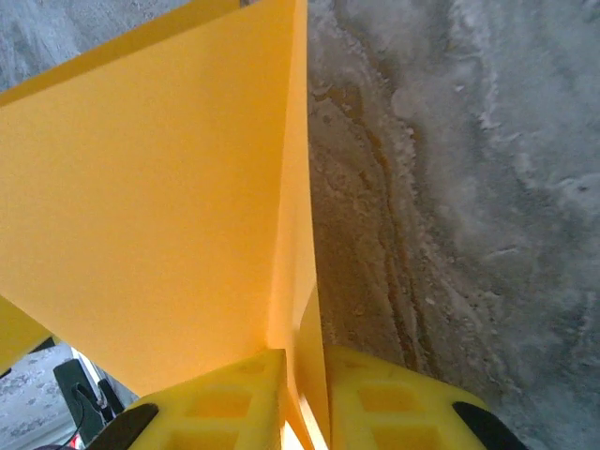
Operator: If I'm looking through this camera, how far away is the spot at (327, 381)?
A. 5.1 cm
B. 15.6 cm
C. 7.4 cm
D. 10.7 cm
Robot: C. 7.4 cm
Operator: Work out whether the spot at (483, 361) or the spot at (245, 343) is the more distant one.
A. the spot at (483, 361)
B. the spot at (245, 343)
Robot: B. the spot at (245, 343)
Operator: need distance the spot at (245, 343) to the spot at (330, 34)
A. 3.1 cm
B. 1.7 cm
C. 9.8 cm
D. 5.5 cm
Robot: C. 9.8 cm
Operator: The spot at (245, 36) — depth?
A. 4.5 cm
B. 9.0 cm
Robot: B. 9.0 cm
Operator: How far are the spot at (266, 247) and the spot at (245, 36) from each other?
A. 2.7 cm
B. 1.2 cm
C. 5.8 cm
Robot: C. 5.8 cm
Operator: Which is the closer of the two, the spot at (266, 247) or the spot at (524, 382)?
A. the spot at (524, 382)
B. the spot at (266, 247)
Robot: A. the spot at (524, 382)
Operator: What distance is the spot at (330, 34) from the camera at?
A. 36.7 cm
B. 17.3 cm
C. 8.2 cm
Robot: C. 8.2 cm
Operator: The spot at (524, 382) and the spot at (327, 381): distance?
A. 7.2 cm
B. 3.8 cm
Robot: B. 3.8 cm
